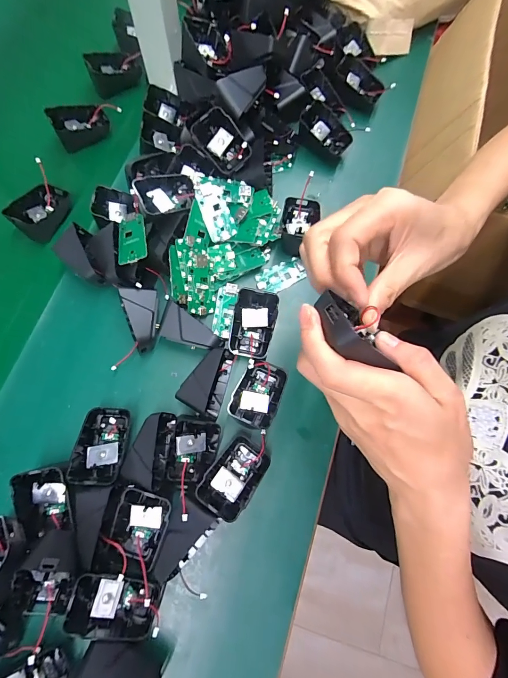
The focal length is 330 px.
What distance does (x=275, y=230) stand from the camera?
39.7cm

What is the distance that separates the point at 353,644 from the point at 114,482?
1061 millimetres

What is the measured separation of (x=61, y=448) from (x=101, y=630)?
0.522ft

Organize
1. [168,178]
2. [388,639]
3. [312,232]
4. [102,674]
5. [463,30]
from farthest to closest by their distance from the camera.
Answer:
[388,639] > [463,30] > [168,178] > [102,674] > [312,232]

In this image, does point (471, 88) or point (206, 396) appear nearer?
point (206, 396)

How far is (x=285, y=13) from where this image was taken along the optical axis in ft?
1.274

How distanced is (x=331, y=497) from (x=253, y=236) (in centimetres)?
38.9

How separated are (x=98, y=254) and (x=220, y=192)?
15.3cm

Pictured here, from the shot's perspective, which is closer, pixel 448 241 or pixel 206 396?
pixel 448 241

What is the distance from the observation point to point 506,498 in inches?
8.37

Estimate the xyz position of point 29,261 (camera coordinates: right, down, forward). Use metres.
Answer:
(-0.385, -0.133, 0.573)

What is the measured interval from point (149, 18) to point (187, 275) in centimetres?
28.1

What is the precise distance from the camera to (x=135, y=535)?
1.011 ft

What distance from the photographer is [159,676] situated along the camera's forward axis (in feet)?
0.892

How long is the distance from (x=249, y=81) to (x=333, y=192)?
0.527ft

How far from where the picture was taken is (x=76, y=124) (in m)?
0.440

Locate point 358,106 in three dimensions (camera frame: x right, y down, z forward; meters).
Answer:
(0.150, -0.332, 0.480)

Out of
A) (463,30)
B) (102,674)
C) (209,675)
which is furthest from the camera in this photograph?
(463,30)

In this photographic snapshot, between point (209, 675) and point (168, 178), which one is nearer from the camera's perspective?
point (209, 675)

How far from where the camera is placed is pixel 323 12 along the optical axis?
47.3cm

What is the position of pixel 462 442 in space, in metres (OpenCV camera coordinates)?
(0.118, 0.059, 0.189)

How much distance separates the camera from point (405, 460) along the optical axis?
7.75 inches

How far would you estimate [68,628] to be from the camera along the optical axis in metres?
0.266
